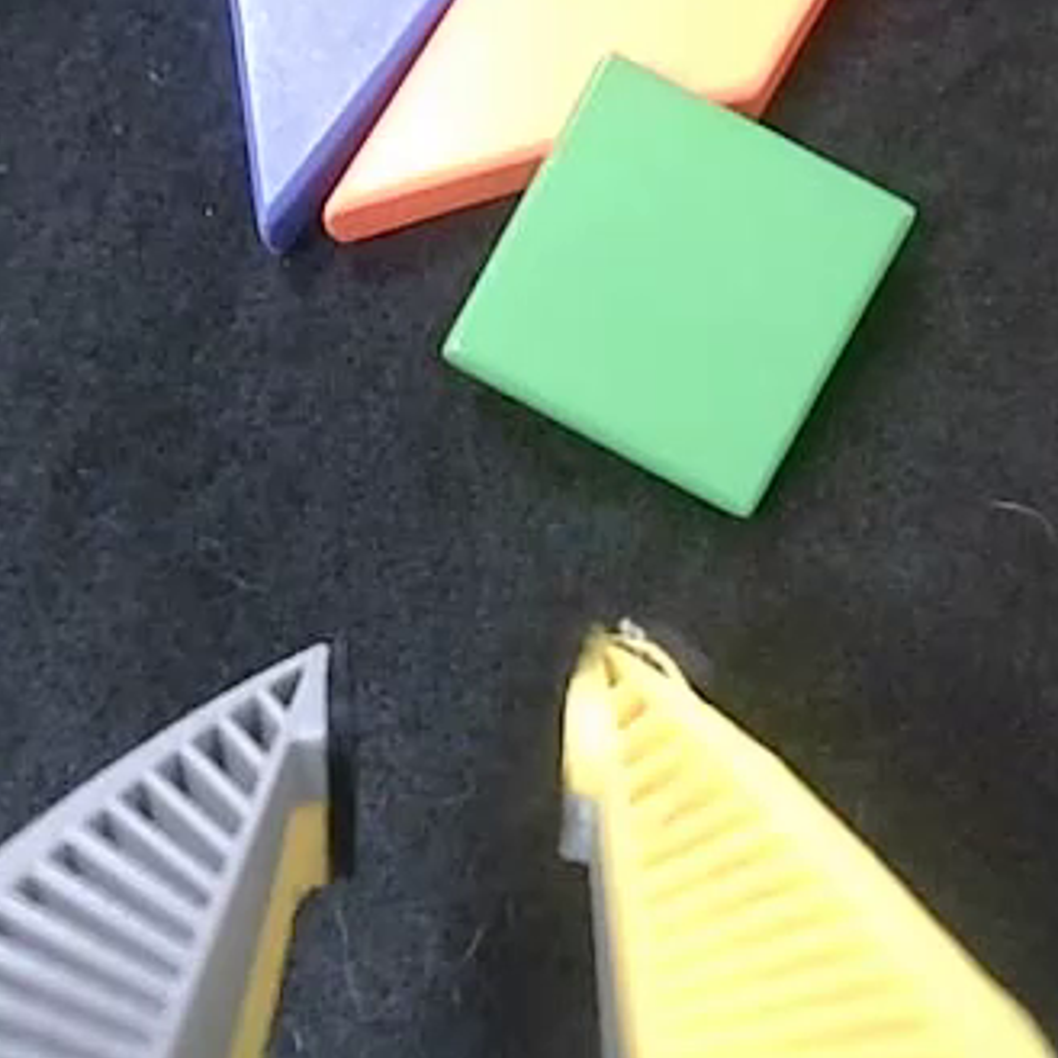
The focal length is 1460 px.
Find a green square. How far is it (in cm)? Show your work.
Location: (676, 287)
Edge pixels: (594, 438), (760, 129)
Size in the image = √((760 - 594)² + (438 - 129)²) = 351 px
Real size ≈ 3.4 cm
Depth = focal length · real size / size in the image = 1460 · 3.4 / 351 = 14.1 cm
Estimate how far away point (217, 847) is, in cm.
10.7
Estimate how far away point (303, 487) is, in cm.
15.7
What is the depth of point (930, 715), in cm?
14.5
